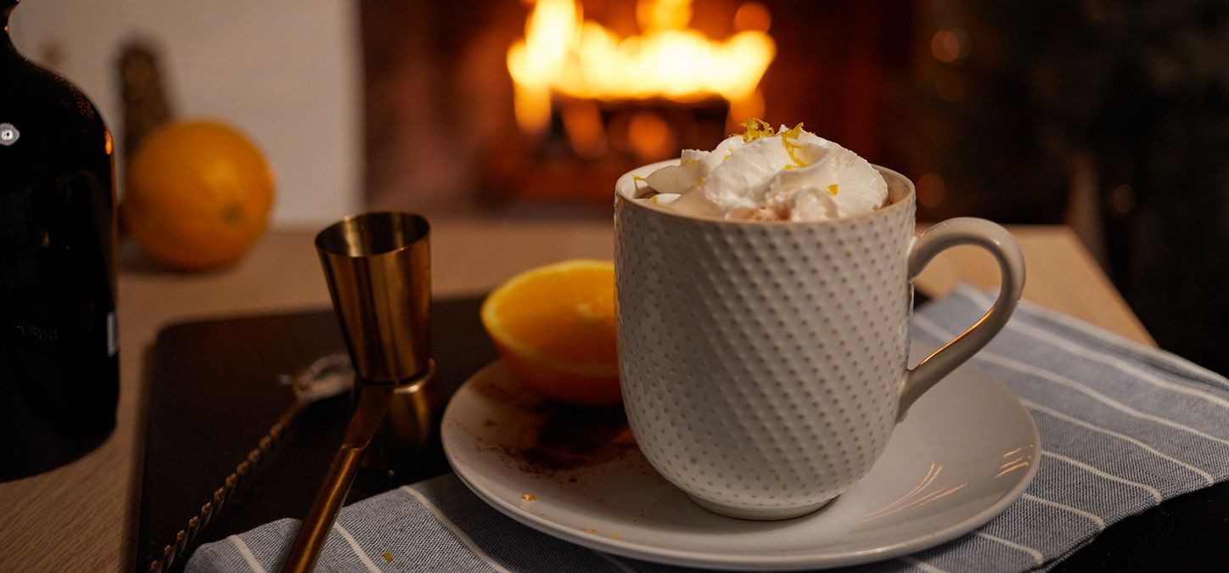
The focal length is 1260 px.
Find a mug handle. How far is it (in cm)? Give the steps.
Pixel: (987, 320)
Endpoints: (899, 421), (990, 221)
Size in the image = √((990 - 899)² + (421 - 221)²) = 220 px
Real size ≈ 6.2 cm
Depth = focal length × real size / size in the image = 1260 × 6.2 / 220 = 35.5 cm
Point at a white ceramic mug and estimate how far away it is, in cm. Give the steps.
Pixel: (781, 342)
Endpoints: (625, 394), (1020, 268)
Size in the image = √((1020 - 625)² + (394 - 268)²) = 415 px
Real size ≈ 11.6 cm
Depth = focal length × real size / size in the image = 1260 × 11.6 / 415 = 35.2 cm
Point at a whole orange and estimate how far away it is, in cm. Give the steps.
Pixel: (198, 194)
Endpoints: (145, 251), (249, 140)
Size in the image = √((249 - 145)² + (251 - 140)²) = 152 px
Real size ≈ 7.6 cm
Depth = focal length × real size / size in the image = 1260 × 7.6 / 152 = 63.0 cm
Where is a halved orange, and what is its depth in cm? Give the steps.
Pixel: (559, 329)
Endpoints: (526, 271), (600, 403)
Size in the image = √((600 - 526)² + (403 - 271)²) = 151 px
Real size ≈ 5.5 cm
Depth = focal length × real size / size in the image = 1260 × 5.5 / 151 = 45.9 cm
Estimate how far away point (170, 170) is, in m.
0.61
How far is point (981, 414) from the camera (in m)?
0.41
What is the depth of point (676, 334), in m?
0.35
